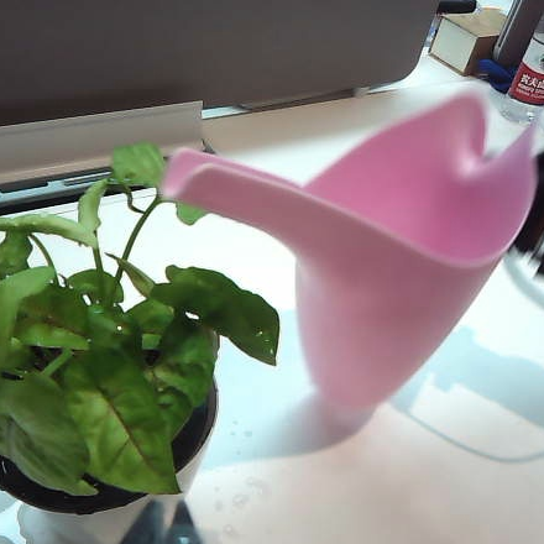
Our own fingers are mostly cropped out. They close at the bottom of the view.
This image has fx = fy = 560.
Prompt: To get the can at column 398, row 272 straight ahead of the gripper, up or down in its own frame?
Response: down

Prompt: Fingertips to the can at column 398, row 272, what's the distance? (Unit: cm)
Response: 25.6 centimetres

